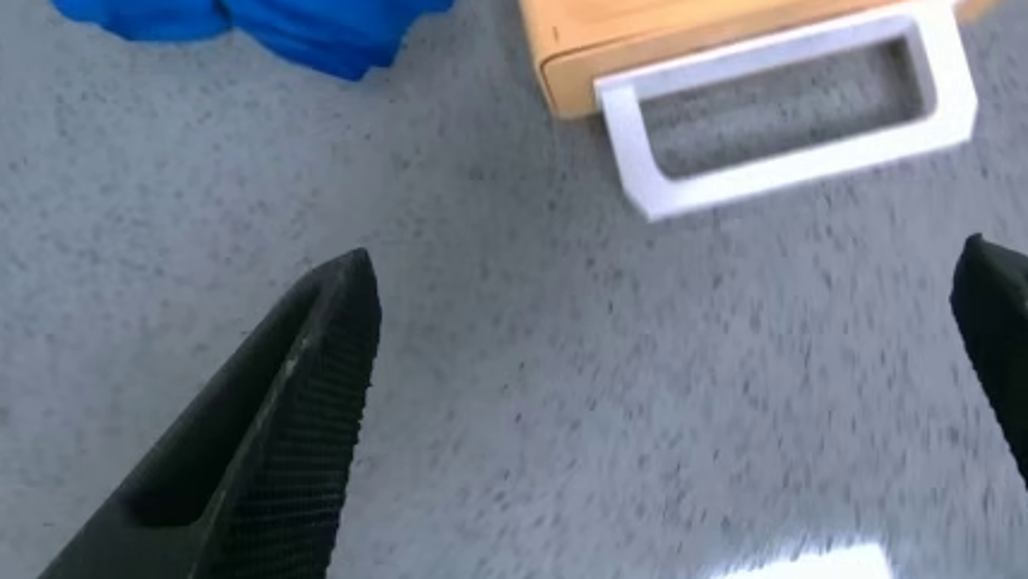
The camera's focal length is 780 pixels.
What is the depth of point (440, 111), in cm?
36.3
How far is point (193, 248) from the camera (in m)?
0.362
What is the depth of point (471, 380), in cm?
35.1
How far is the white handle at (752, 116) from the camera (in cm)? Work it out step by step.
True size ≈ 14.6 cm
Edges: (616, 151), (967, 63)
Size in pixels = sqrt((967 - 616)^2 + (151 - 63)^2) = 362 px
Distance = focal length * true size / size in pixels = 780 * 14.6 / 362 = 31.5 cm
